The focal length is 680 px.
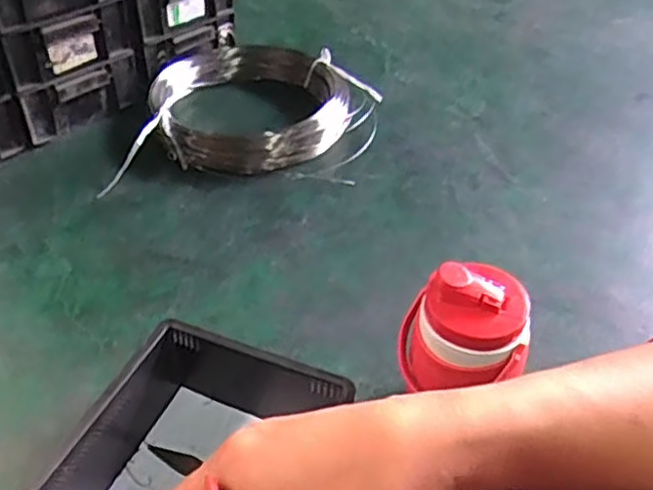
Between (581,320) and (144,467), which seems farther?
(581,320)

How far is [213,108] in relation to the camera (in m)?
1.416

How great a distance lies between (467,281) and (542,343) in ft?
0.985

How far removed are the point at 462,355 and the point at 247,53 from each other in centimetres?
95.8

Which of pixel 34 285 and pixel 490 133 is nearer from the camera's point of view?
pixel 34 285

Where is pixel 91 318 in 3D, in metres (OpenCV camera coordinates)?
(-0.336, 0.105, 0.975)

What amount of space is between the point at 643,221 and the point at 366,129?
51.1 centimetres

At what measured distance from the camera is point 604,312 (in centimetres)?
102.3

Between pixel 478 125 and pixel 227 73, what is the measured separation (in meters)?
0.523

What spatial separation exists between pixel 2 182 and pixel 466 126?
89.0 cm

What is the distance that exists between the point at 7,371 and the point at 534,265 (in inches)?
30.85

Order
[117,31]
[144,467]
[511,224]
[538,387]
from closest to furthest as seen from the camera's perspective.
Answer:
[538,387]
[144,467]
[511,224]
[117,31]

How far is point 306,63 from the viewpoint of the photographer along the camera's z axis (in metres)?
1.425

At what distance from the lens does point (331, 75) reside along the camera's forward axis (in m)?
1.395

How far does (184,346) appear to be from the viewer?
2.628 feet

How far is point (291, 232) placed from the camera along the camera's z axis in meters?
1.128

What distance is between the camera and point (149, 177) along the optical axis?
120.7cm

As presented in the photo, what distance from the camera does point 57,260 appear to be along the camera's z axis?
103.9cm

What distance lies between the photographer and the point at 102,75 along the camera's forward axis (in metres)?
1.307

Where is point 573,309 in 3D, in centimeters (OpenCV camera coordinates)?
(36.9, 9.7, 101.8)

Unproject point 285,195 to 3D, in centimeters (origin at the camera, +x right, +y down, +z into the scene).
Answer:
(-7.1, -8.6, 118.4)

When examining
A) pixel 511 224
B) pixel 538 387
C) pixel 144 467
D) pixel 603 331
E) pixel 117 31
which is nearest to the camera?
pixel 538 387

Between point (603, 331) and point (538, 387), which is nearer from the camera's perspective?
point (538, 387)
